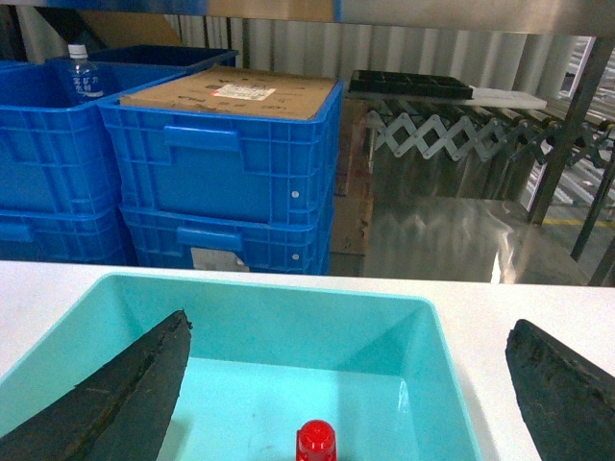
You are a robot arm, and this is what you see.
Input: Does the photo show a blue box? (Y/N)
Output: Y.
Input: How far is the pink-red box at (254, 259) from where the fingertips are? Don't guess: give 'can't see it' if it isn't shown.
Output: can't see it
